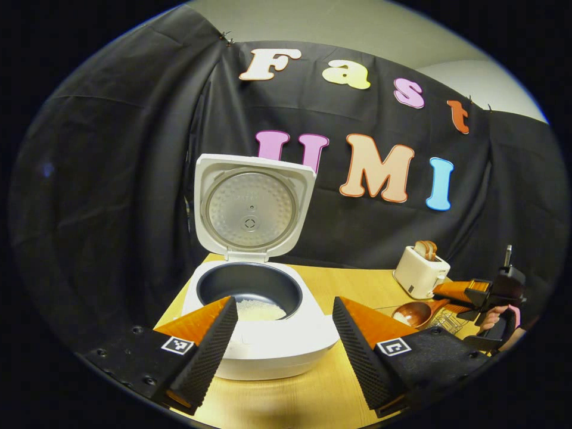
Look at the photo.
Would you say pixel (349, 182) lies more than 39 centimetres from where the camera is?
A) No
B) Yes

B) Yes

Would you say pixel (257, 240) lies more than 24 centimetres from where the camera is?
A) Yes
B) No

A) Yes

Would you say pixel (294, 236) lies more than 18 centimetres from where the camera is?
A) No
B) Yes

B) Yes

Would you say pixel (219, 258) lies more than 50 centimetres from where the camera is?
A) Yes
B) No

A) Yes

Would you say pixel (249, 230) lies more than 20 centimetres from where the camera is?
A) No
B) Yes

B) Yes

Would you say pixel (310, 155) lies more than 200 centimetres from where the camera is?
A) No
B) Yes

A) No

What's the depth to pixel (270, 358)?
A) 15.3 centimetres
B) 29.7 centimetres

A) 15.3 centimetres

Kindly provide the distance between pixel (294, 236) and pixel (310, 155).
A) 243.6 centimetres
B) 45.1 centimetres
C) 79.2 centimetres
D) 138.9 centimetres

B) 45.1 centimetres

